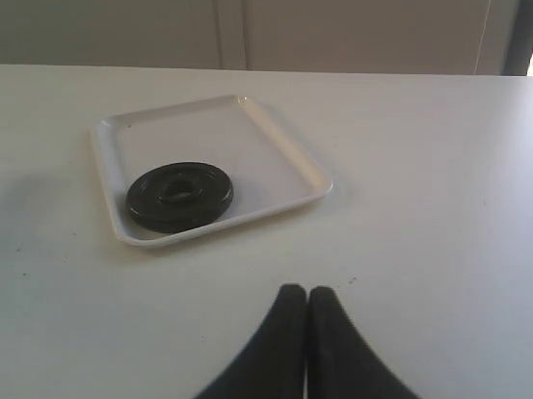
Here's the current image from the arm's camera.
1. distance from the dark disc @ <178, 197> to the white tray @ <227, 133>?
0.148 m
2. Wider than 0.07 m? I mean the dark disc. Yes or no?
Yes
3. Which one is more distant from the lens: the dark disc or the white tray?
The white tray
